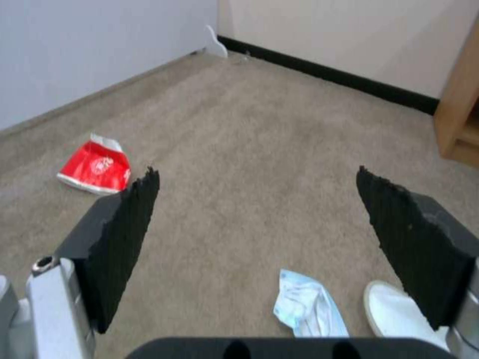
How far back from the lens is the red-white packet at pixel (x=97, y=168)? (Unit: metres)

Approximately 0.59 metres.

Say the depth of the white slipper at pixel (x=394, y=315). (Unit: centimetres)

Approximately 40 centimetres.

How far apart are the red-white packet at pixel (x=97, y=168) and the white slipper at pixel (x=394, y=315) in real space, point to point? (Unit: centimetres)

Approximately 66 centimetres.

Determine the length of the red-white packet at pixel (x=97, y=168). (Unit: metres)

Approximately 0.15 metres.

